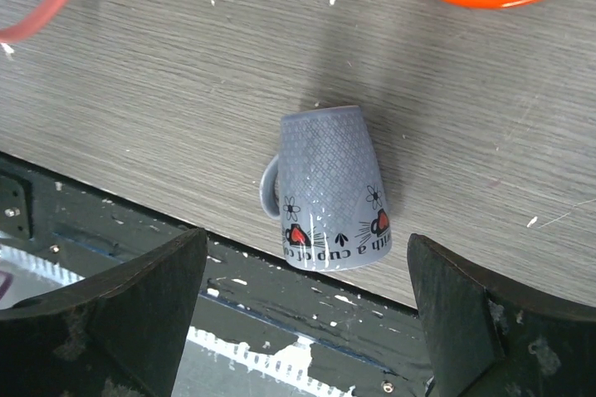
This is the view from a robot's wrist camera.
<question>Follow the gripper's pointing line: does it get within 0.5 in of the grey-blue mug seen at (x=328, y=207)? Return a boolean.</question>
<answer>false</answer>
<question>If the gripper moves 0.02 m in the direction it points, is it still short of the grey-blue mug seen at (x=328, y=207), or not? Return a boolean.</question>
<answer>true</answer>
